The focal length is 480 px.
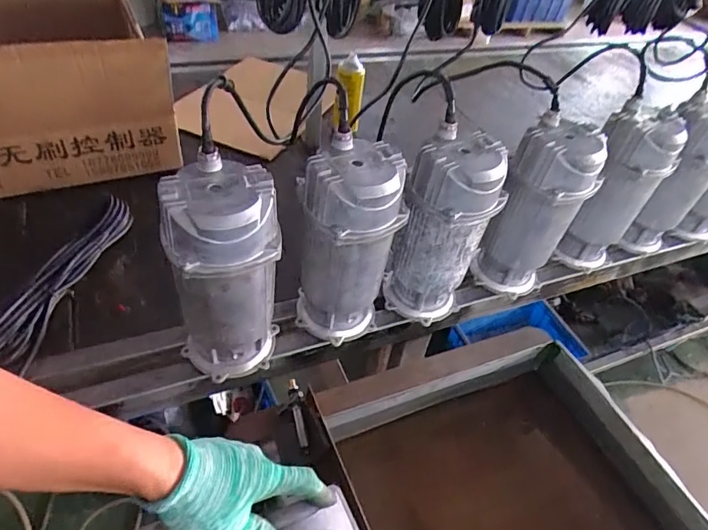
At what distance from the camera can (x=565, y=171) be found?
0.689 meters

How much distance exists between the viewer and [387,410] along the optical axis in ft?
2.395

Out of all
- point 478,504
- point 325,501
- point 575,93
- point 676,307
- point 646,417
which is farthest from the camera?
point 676,307

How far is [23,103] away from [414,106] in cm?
89.3

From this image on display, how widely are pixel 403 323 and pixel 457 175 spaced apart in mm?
287

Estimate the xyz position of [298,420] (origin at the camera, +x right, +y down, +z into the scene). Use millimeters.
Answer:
(-73, 206, 641)

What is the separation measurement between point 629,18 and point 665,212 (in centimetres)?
43.5

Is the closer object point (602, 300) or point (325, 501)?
point (325, 501)

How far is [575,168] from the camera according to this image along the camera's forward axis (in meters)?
0.692

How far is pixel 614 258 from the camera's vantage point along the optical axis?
1.031 m

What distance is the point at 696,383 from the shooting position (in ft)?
5.950

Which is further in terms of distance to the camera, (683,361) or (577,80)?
(683,361)

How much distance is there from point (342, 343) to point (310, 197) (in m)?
0.266

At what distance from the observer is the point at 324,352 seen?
2.545 ft

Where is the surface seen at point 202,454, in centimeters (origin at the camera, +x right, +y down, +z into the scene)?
(-12.7, 16.0, 40.8)

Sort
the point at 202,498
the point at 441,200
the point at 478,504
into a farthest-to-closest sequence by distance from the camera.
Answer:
1. the point at 478,504
2. the point at 441,200
3. the point at 202,498

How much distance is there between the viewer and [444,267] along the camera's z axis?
721 mm

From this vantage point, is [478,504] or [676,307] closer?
[478,504]

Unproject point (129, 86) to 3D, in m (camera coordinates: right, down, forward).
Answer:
(-0.413, -0.330, 0.894)

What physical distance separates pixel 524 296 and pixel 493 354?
0.182m

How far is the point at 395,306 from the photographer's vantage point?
0.819 meters

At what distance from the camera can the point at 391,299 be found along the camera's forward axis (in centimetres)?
83.0

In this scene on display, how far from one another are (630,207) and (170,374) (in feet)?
2.655
